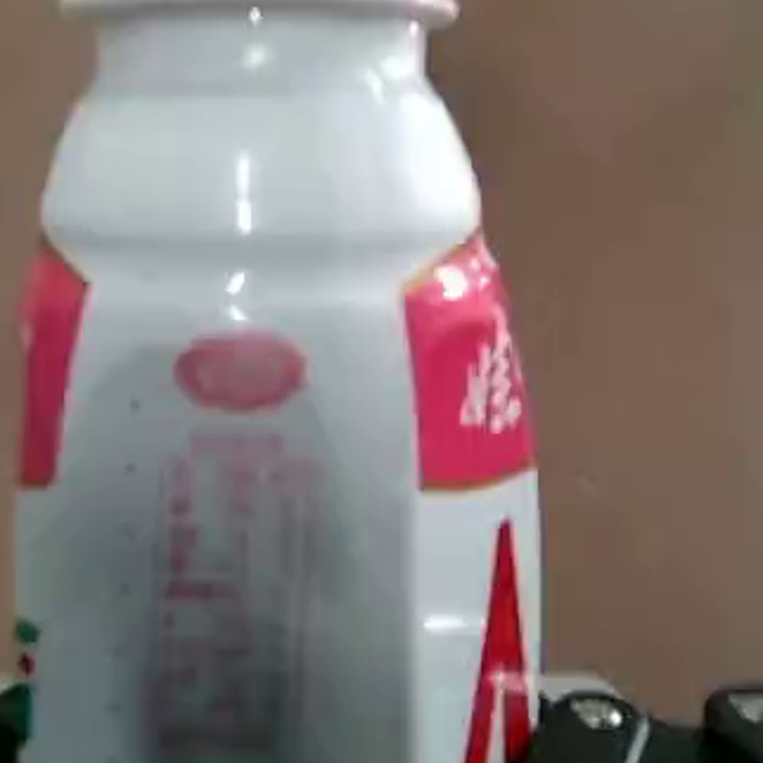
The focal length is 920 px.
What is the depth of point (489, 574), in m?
0.091
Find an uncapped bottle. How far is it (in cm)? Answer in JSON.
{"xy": [242, 515], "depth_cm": 8.5}
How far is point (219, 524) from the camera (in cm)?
8.5
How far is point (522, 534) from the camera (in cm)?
9.6
